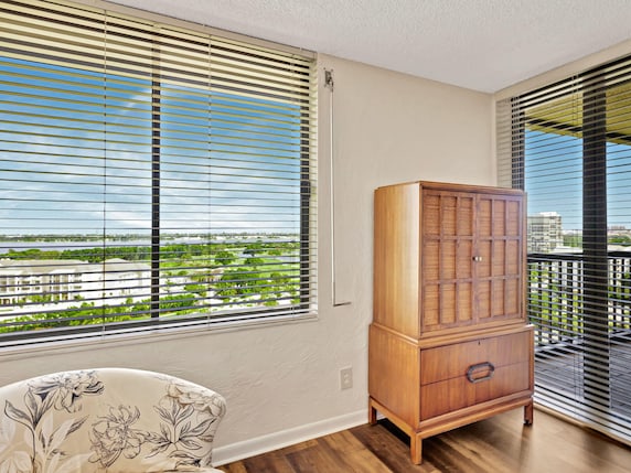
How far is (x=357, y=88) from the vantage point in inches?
93.0

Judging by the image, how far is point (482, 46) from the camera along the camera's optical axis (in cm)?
214

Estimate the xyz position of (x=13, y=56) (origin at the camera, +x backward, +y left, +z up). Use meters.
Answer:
(-1.62, 1.29, 0.77)

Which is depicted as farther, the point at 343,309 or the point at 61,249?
the point at 343,309

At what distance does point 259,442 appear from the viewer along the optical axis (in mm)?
2072

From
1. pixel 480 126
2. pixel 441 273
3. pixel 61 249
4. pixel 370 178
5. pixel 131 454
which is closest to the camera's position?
pixel 131 454

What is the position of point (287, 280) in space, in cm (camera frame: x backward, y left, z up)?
(-222, 16, -26)

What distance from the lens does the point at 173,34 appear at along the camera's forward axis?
1929 mm

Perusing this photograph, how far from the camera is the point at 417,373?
195 centimetres

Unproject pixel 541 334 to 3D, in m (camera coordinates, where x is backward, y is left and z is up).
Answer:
(-2.56, -1.54, -0.67)

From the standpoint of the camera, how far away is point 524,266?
2.31 meters

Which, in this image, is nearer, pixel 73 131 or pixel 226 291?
pixel 73 131

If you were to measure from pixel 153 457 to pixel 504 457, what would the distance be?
1749mm

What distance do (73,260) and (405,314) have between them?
5.51 feet

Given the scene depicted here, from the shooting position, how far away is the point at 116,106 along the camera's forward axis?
5.92 ft

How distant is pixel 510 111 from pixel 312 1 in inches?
71.5

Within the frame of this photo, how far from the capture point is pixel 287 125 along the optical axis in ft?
7.44

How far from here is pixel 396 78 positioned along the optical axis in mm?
2497

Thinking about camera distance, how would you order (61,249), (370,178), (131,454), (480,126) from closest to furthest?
(131,454), (61,249), (370,178), (480,126)

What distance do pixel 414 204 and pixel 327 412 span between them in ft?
4.40

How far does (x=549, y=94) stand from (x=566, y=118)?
217mm

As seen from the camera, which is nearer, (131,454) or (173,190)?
(131,454)

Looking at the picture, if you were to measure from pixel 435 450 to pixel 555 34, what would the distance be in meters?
2.34
